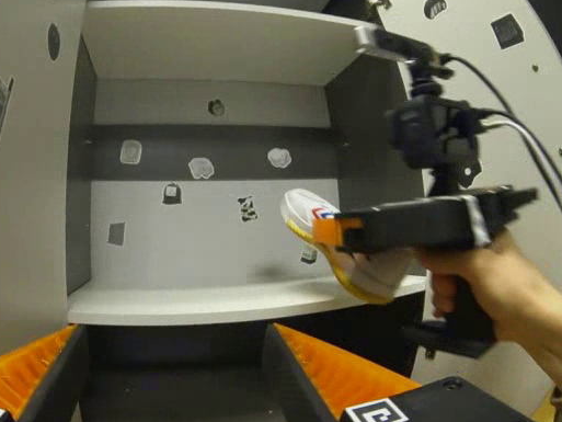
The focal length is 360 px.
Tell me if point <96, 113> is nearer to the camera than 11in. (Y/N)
N
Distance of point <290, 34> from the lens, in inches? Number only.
19.4
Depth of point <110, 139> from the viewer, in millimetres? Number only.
573
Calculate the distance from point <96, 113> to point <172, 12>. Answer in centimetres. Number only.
28.6
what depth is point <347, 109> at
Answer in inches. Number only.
25.4
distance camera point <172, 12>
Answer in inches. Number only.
15.5
